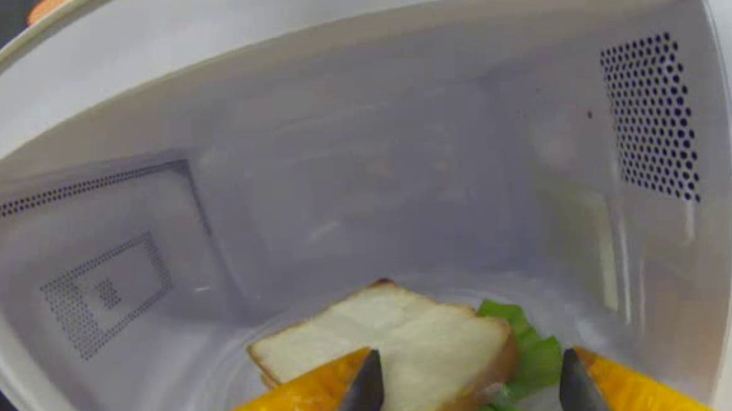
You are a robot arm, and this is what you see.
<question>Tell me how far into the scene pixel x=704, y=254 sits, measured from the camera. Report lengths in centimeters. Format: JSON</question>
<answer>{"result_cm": 9.1}</answer>
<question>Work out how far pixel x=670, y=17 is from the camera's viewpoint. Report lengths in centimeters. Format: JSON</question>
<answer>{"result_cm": 7.7}</answer>
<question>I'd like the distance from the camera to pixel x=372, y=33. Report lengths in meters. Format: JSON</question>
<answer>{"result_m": 0.088}</answer>
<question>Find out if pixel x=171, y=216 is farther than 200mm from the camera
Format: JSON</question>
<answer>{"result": true}</answer>
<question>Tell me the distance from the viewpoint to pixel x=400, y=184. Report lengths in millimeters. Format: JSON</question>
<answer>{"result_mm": 375}</answer>
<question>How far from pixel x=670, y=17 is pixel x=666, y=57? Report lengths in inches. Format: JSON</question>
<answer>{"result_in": 0.6}</answer>
